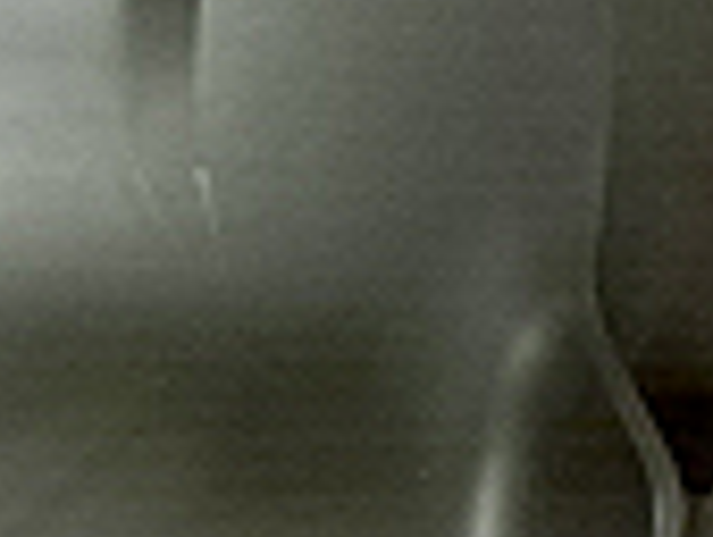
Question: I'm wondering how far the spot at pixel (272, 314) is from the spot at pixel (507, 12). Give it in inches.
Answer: 4.2 inches

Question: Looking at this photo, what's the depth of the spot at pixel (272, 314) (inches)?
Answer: 7.5 inches

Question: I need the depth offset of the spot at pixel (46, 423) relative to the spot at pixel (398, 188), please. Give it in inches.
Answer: -1.1 inches

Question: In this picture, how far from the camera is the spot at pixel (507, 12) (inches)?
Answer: 8.3 inches

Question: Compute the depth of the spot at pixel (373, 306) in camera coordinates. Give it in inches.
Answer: 7.8 inches

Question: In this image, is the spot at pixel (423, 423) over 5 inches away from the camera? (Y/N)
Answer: Y

